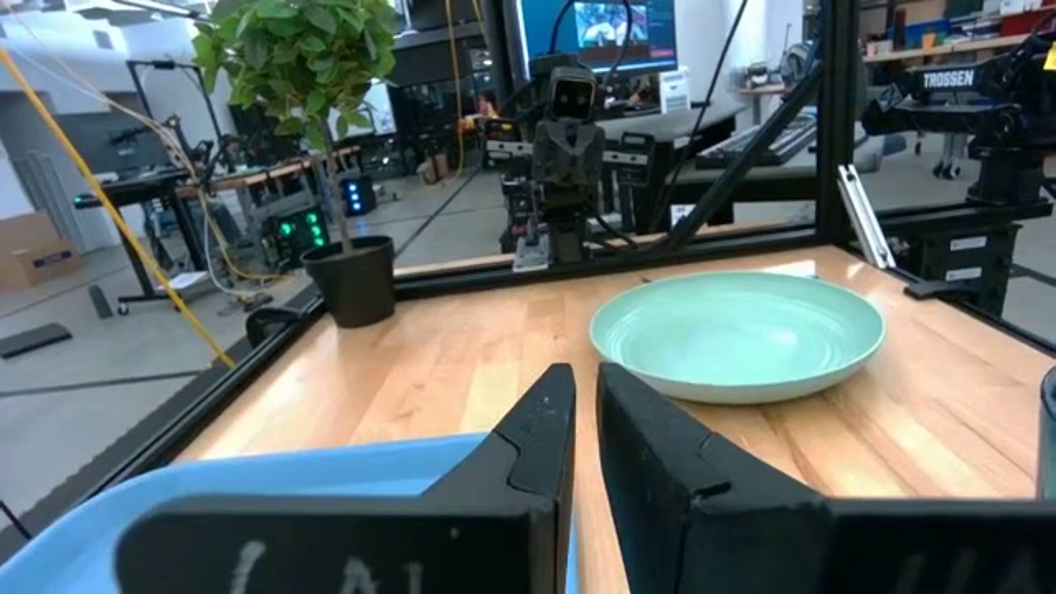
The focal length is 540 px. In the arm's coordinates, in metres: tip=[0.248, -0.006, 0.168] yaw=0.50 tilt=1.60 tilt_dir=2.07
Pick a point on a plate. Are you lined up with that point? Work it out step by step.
Plate: at (728, 337)
Going straight down, the gripper lands: below the picture
Offset right in the picture ≈ 0.152 m
Offset up in the picture ≈ 0.378 m
Picture right, in the arm's axes = (cos(yaw), sin(yaw)) = (cos(0.50), sin(0.50)) = (0.878, 0.479)
Picture up, in the arm's axes = (-sin(yaw), cos(yaw)) = (-0.479, 0.878)
Move = offset right × picture right + offset up × picture up = 0.152 × (0.878, 0.479) + 0.378 × (-0.479, 0.878) = (-0.048, 0.405) m
Goal = tip + move = (0.248, -0.006) + (-0.048, 0.405) = (0.200, 0.399) m
Length of the move = √((-0.048)² + 0.405²) = 0.408 m
Lined up (within 0.02 m)? 0.408 ≥ 0.02, so no
